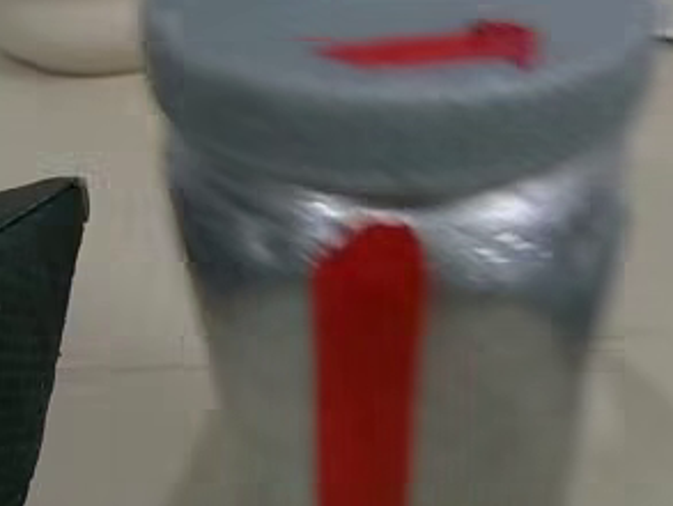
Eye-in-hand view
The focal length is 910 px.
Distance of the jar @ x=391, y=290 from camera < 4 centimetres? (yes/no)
no
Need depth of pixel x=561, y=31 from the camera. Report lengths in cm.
7.5
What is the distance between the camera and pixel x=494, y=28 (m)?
0.075
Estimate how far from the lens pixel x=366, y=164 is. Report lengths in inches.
2.7
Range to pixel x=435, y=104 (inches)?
2.6
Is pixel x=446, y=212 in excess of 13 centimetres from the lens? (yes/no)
no
